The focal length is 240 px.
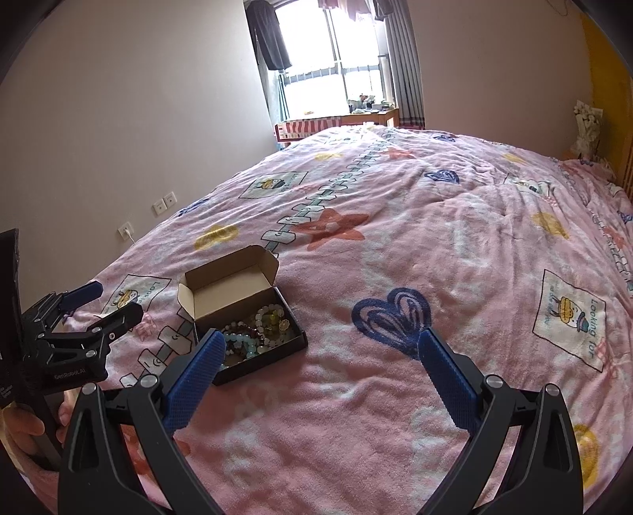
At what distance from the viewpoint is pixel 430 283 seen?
14.29 inches

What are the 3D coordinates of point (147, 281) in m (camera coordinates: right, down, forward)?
(-0.419, 0.049, 0.486)

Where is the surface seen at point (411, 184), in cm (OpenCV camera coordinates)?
(26.7, -22.3, 64.4)

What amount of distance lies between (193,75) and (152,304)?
170.9 cm

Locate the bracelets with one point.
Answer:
(259, 326)

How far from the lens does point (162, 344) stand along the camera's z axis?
343 mm

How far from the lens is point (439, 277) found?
1.204 feet

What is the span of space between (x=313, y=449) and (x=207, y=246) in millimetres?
490

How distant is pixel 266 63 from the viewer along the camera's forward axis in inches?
72.42

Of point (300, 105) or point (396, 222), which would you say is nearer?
point (396, 222)

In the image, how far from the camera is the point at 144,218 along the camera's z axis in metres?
1.28

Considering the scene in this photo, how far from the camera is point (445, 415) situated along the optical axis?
0.716 ft

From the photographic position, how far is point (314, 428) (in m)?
0.23

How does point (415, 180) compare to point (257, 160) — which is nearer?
point (415, 180)

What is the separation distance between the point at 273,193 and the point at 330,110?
7.144ft

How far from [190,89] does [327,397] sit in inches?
75.39

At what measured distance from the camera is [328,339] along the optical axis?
330mm

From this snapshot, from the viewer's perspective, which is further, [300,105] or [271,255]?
[300,105]
